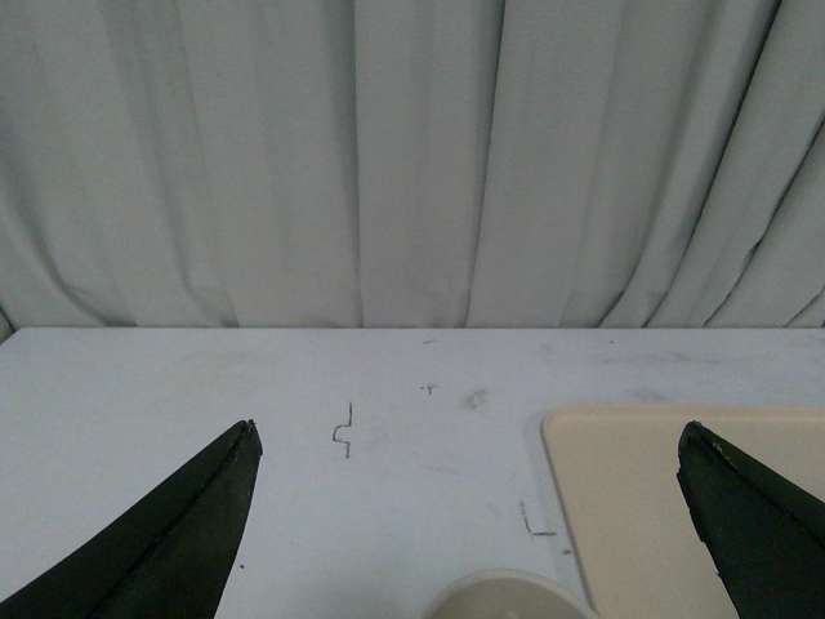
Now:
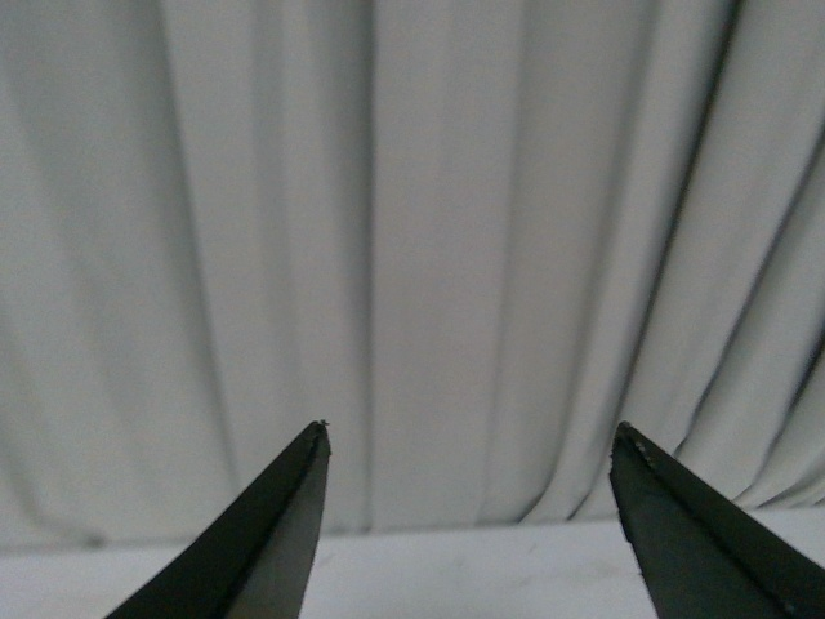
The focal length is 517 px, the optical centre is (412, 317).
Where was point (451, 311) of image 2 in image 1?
[567, 85]
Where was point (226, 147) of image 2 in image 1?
out of view
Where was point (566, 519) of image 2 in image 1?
[641, 323]
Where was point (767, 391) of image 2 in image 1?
out of view
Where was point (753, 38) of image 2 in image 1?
out of view
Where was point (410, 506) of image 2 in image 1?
[506, 296]
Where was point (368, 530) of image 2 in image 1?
[465, 323]
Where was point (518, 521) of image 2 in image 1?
[598, 323]
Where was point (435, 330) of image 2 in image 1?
[550, 104]
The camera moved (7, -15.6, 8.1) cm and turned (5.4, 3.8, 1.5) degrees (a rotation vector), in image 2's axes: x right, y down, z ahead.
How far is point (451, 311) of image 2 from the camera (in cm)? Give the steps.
Same point in image 1: (567, 85)
Lens distortion: small
Corrected for the turn = (567, 85) rotated by (-5.4, -3.8, -1.5) degrees = (520, 141)
Disparity in y = 141 - 311 = -170 px
Pixels from centre = 141 - 317 = -176 px
Depth = (focal length · move down - pixels from centre · move ahead) / disparity = (517 · (-15.6) - (-176) · 8.1) / (-170) = (-8065.2 - (-1425.6)) / (-170) = -6639.6 / (-170) = 39.1 cm
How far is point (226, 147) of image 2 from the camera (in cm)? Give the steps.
Same point in image 1: out of view, so can't triangulate
Estimated depth ≈ 31.6 cm
